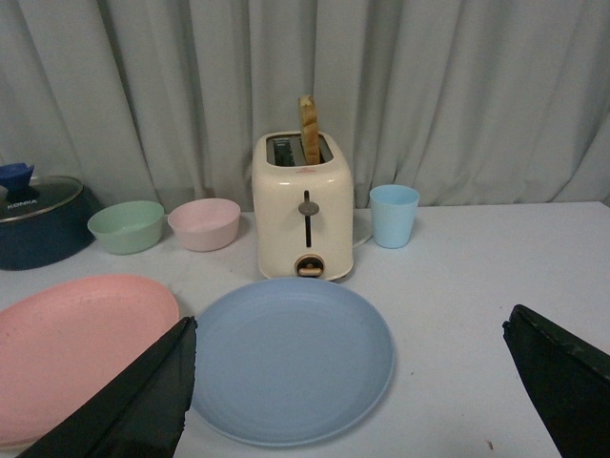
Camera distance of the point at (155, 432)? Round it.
It's 3 in away.
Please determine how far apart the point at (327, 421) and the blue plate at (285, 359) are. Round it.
Around 3 in.
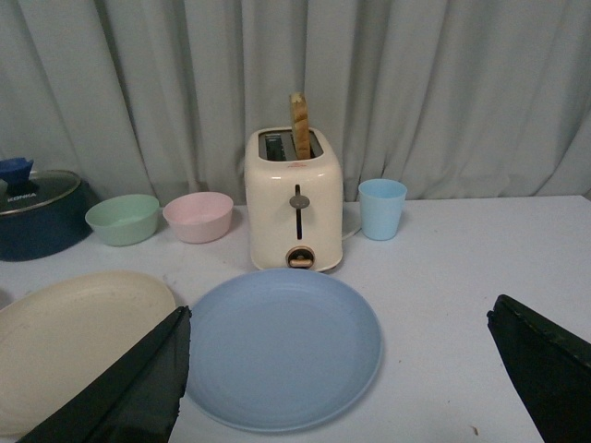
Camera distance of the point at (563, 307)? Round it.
It's 19 in away.
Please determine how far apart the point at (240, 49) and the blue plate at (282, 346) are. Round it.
Around 17 in.
